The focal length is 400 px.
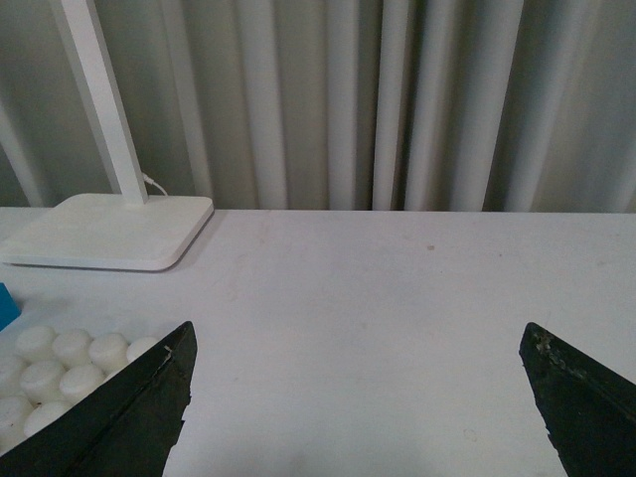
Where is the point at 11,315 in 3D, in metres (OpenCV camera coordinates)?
(-0.280, 0.066, 0.358)

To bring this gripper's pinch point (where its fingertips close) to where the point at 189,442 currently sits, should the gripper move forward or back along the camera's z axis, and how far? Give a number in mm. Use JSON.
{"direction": "forward", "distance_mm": 155}

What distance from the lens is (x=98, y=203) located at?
54.6 centimetres

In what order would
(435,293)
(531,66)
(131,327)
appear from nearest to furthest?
(131,327) < (435,293) < (531,66)

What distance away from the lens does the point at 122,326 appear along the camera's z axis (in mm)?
353

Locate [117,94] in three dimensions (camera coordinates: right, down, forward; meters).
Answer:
(-0.238, -0.177, 0.466)

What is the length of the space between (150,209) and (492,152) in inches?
17.83

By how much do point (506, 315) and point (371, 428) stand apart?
175 mm

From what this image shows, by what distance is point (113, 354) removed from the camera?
0.966 ft

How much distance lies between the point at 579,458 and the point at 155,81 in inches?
22.90

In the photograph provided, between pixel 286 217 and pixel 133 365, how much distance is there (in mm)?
462

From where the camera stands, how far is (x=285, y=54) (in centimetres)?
48.8

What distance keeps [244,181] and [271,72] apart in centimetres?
16.3

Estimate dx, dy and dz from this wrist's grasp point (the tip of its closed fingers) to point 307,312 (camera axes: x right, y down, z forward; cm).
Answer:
(-1.8, 4.1, 26.6)

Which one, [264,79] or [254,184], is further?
[254,184]

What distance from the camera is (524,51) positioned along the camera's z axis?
47.4 cm

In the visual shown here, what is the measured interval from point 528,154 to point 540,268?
17.1 cm

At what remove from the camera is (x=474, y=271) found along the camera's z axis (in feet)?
1.38

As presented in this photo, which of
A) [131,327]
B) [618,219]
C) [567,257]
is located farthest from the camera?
[618,219]

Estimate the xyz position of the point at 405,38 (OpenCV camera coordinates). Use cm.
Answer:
(10.1, -23.6, 45.3)

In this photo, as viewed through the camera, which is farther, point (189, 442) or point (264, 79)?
point (264, 79)

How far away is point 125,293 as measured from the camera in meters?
0.39

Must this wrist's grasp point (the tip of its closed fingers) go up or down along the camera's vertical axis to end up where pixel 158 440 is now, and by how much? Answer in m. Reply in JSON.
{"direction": "down", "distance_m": 0.018}

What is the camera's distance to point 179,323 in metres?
0.35

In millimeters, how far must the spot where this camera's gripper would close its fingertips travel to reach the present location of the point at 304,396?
207

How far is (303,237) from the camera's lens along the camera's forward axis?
0.49m

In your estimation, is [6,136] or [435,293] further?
[6,136]
